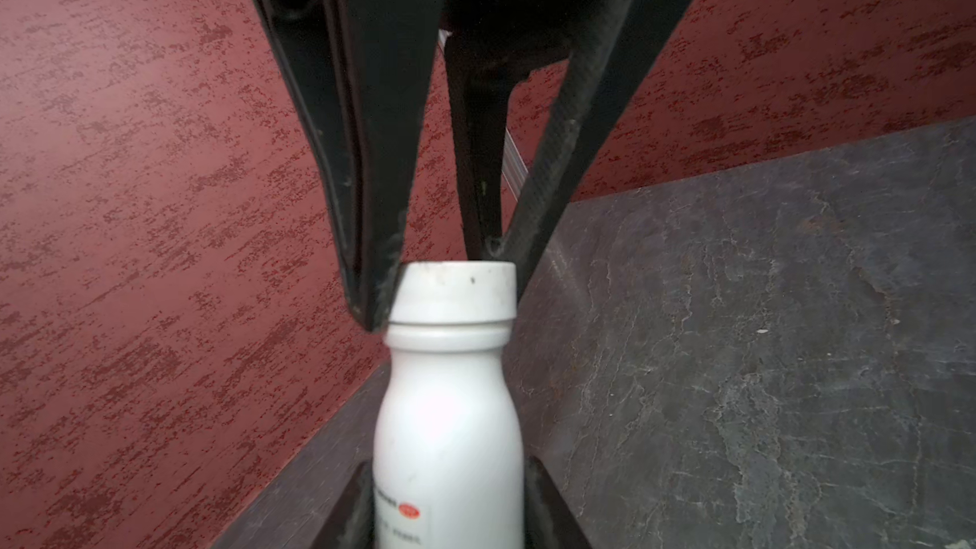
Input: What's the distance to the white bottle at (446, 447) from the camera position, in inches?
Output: The depth is 2.9 in.
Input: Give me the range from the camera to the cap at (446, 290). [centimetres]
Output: Roughly 7.4 cm.
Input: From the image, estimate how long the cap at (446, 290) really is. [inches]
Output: 1.0 in or so.
